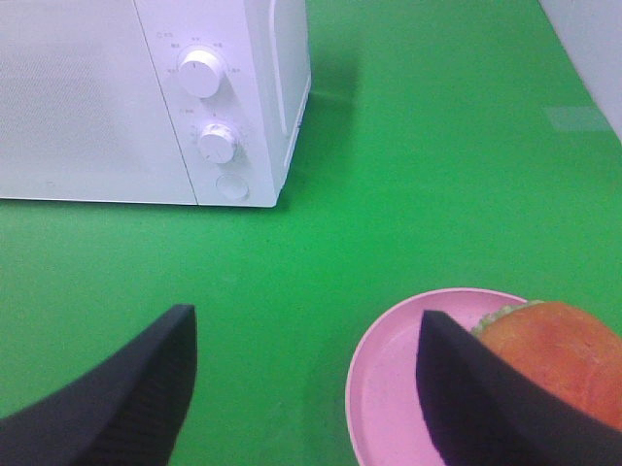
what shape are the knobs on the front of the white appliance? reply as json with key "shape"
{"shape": "round"}
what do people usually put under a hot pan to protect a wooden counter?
a trivet
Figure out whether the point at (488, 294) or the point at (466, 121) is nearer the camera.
The point at (488, 294).
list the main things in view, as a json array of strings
["white appliance with round knobs", "pink plate", "orange-brown bun-like food with green edge", "green surface"]
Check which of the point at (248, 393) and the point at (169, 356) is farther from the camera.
The point at (248, 393).
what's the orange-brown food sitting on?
a pink plate
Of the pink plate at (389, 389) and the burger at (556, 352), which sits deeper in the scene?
The pink plate.
